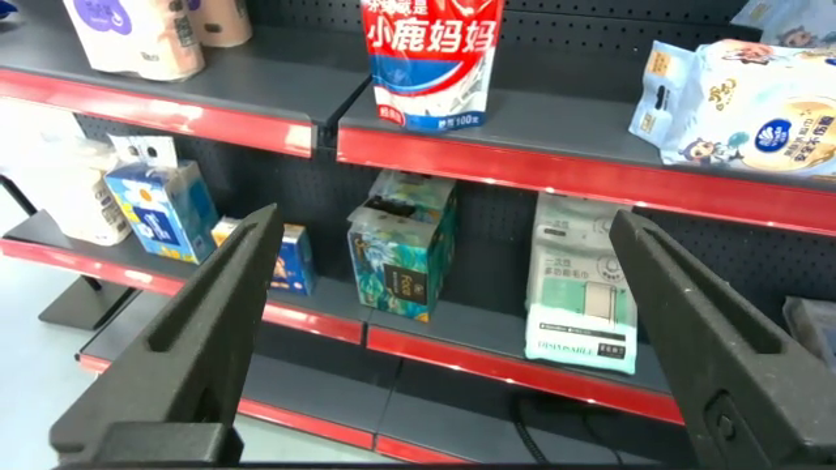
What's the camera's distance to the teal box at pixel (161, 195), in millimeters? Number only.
726
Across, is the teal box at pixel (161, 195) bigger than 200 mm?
No
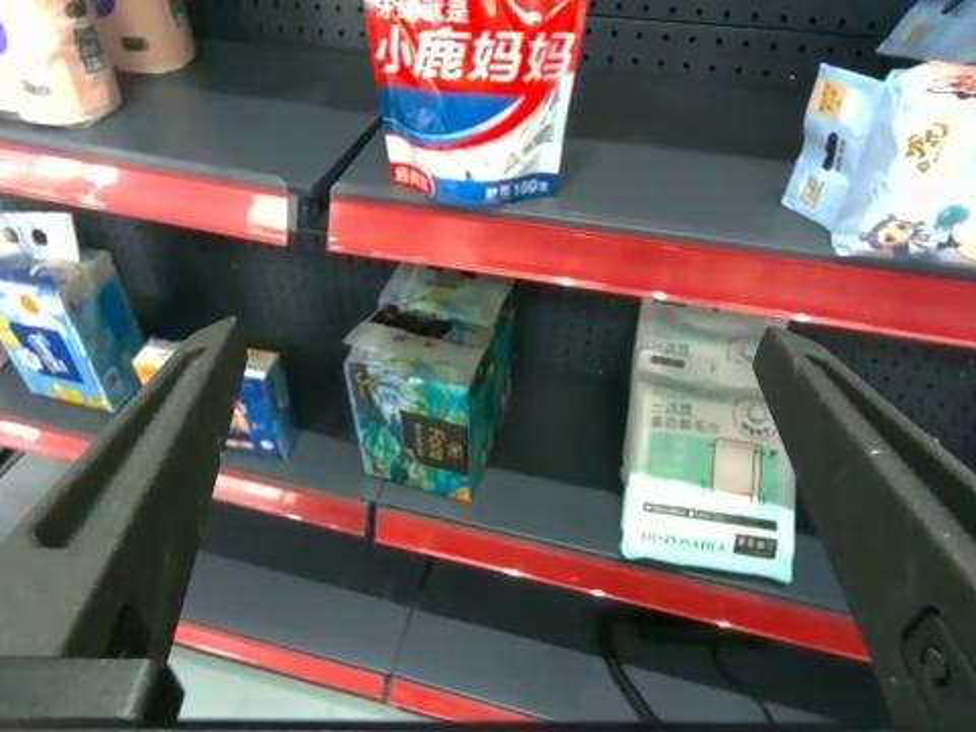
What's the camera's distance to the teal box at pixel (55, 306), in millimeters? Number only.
726
